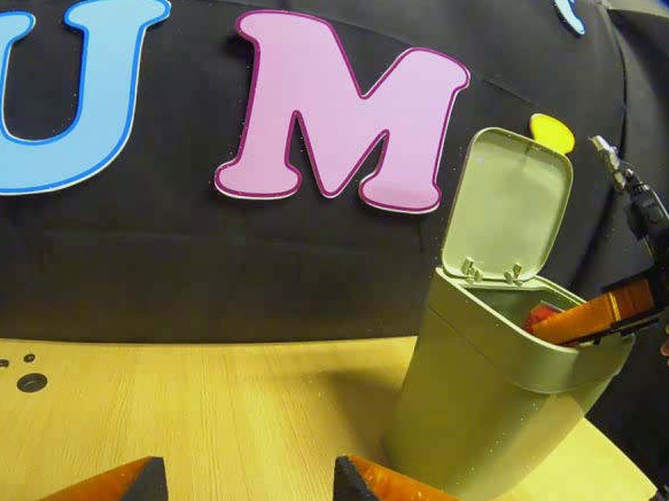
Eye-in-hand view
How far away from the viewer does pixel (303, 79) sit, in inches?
17.4 inches
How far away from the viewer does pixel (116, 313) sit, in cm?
50.9 centimeters
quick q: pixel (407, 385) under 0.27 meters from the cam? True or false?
False
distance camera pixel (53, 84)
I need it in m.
0.299 meters
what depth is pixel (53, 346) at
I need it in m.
0.508 meters
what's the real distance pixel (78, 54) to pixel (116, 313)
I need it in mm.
453 millimeters
